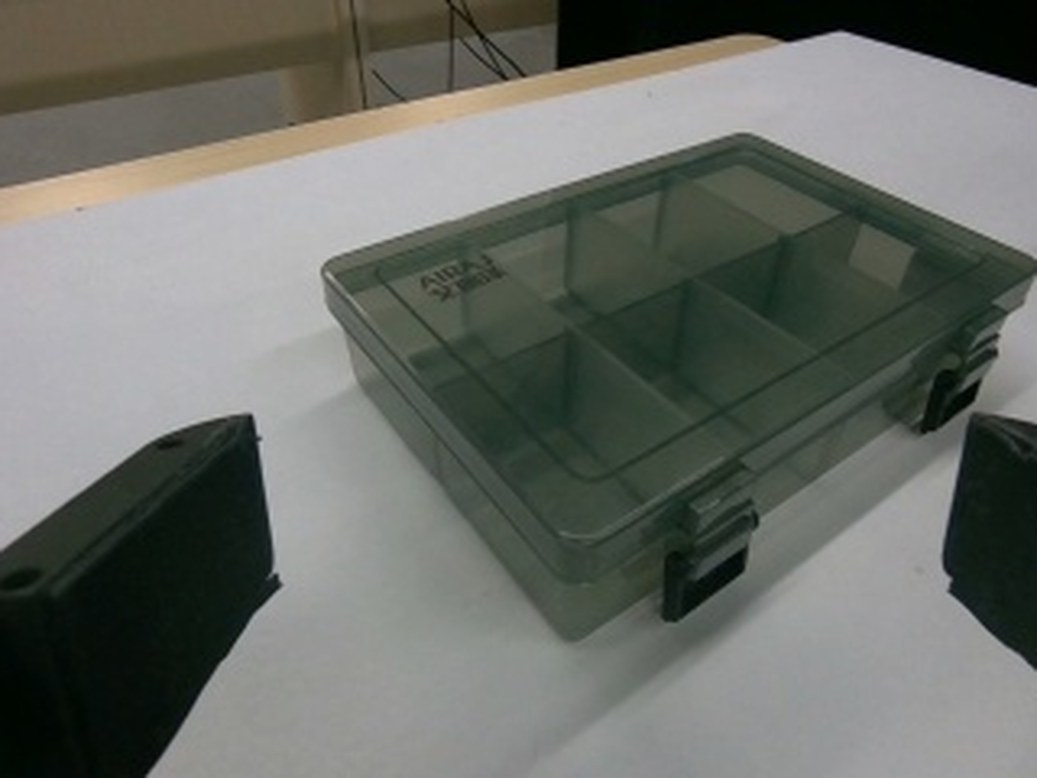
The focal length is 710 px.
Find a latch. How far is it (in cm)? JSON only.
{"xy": [721, 523], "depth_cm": 16.7}
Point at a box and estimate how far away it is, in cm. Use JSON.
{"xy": [649, 338], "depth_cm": 23.4}
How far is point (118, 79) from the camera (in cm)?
143.2
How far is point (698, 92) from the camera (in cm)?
49.0
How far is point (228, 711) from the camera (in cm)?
16.3
